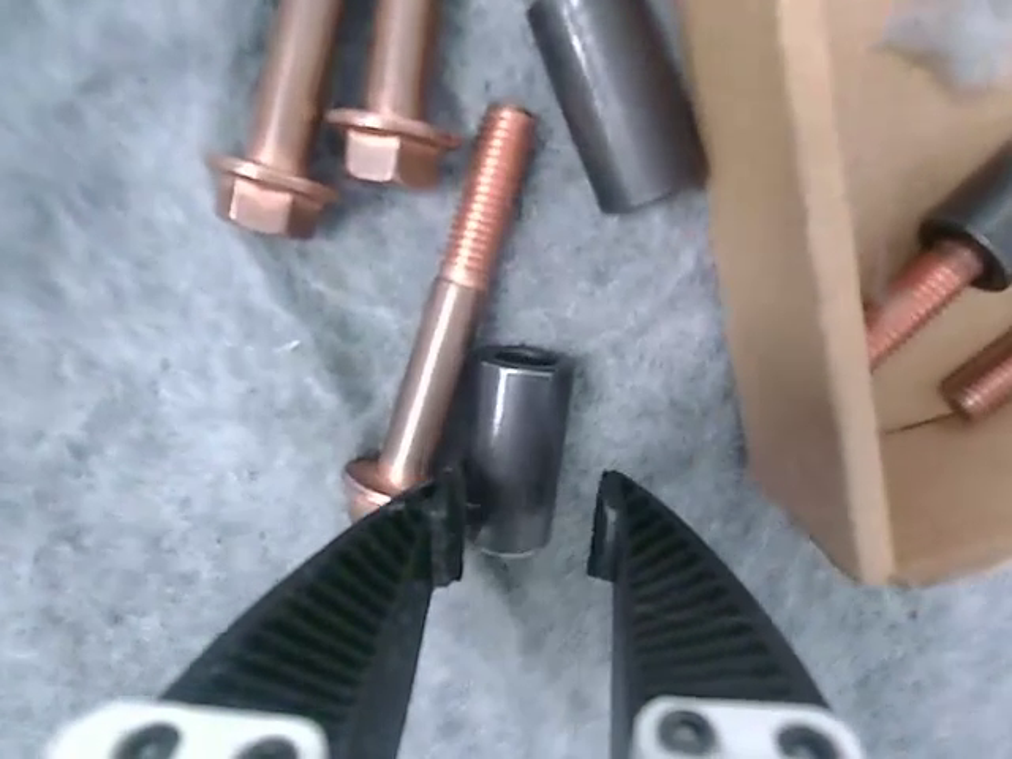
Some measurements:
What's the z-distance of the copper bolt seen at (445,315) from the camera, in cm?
about 12.4 cm

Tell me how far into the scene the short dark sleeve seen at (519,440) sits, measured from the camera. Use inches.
about 4.8 in

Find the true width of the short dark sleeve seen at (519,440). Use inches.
about 0.7 in

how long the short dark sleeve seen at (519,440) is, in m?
about 0.039 m

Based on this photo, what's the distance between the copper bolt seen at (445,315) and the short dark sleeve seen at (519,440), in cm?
about 2.5 cm

